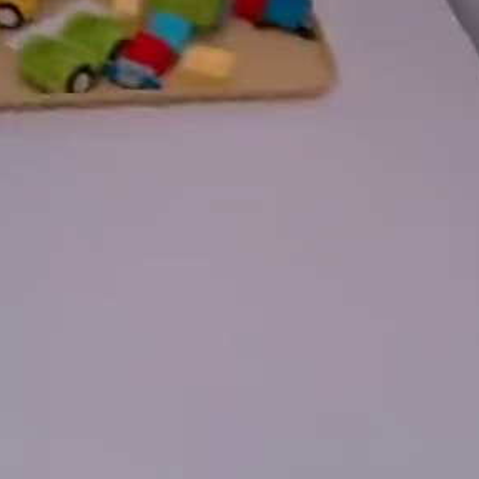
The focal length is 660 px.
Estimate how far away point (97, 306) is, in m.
0.41
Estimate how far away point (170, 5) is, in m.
0.59
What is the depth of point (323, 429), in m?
0.37
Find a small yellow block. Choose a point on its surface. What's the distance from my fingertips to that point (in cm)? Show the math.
Where the fingertips would meet: at (243, 393), depth ~ 9.5 cm
Small yellow block: at (212, 64), depth ~ 55.2 cm
Ahead = object depth - fingertip depth = 55.2 - 9.5 = 45.7 cm
Right of the fingertips ~ -2.3 cm
Down from the fingertips ~ -11.1 cm
Straight-line distance = sqrt(ahead**2 + right**2 + down**2) = sqrt(45.7**2 + (-2.3)**2 + (-11.1)**2) = 47.1 cm
